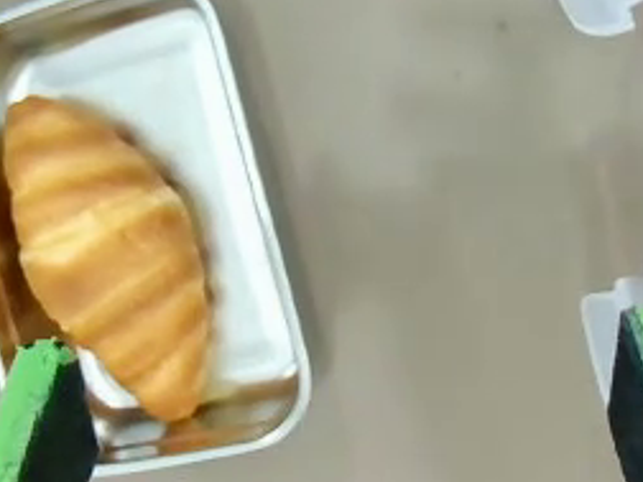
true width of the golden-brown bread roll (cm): 7.1
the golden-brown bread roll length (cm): 12.1
